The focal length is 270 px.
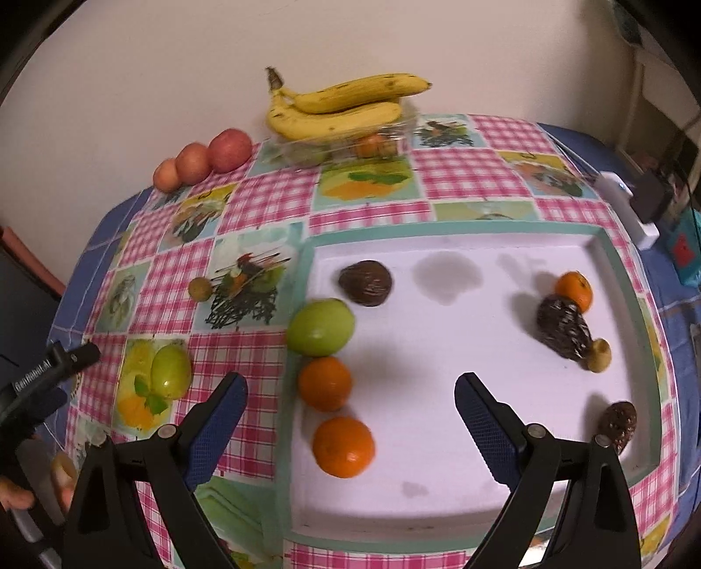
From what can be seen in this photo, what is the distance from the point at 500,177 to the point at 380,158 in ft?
0.47

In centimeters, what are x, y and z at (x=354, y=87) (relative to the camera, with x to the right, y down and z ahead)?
(0.7, -25.4, 24.5)

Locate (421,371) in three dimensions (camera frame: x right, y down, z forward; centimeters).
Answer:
(4.8, 4.7, 16.9)

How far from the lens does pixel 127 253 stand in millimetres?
329

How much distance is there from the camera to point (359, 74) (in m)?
0.30

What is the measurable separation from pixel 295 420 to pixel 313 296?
0.316ft

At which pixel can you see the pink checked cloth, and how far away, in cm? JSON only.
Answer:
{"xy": [259, 350], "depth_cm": 20.4}

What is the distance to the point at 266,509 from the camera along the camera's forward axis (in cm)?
14.1

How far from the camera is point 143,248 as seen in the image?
1.041ft

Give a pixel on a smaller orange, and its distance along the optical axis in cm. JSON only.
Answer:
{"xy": [574, 290], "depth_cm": 14.4}

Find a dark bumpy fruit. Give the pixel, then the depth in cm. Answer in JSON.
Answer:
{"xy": [564, 327], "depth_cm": 13.2}

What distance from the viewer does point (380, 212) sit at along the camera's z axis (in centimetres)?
24.0

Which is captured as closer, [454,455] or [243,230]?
[454,455]

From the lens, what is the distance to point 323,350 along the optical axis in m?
0.16

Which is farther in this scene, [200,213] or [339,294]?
[200,213]

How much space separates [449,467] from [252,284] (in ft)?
0.72

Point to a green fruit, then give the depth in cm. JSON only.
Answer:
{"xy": [321, 327], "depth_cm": 16.0}

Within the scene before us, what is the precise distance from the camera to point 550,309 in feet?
0.46

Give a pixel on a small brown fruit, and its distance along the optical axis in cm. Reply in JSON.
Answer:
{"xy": [200, 288], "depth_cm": 22.9}

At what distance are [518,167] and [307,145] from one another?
0.25m

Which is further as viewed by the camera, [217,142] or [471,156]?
[217,142]

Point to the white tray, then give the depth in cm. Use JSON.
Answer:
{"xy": [438, 495], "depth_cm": 12.8}

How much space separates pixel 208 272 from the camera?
25.9 cm
